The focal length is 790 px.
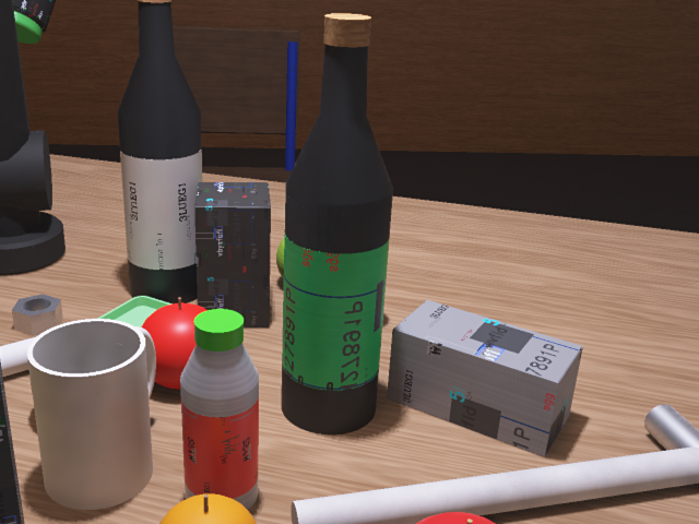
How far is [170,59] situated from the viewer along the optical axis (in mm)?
705

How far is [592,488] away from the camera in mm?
536

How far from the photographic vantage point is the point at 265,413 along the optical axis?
0.621 meters

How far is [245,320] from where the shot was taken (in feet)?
2.424

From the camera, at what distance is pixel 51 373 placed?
1.544 feet

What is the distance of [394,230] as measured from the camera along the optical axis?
990 millimetres

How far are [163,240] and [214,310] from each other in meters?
0.275

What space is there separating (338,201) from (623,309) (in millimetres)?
425

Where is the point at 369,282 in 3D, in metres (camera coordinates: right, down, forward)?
(0.014, 0.014, 0.557)

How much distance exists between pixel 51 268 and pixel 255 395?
441 mm

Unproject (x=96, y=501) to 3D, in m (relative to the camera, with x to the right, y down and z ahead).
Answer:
(-0.164, 0.156, 0.509)

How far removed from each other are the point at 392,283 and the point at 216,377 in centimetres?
40.0

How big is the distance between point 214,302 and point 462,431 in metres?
0.258

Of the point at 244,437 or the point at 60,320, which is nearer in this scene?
the point at 244,437

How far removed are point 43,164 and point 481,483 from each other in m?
0.542

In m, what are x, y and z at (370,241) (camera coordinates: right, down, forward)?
(0.015, -0.014, 0.544)

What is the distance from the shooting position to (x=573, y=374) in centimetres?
61.0

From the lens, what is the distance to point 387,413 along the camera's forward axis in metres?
0.630

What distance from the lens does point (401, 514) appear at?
50.0 cm
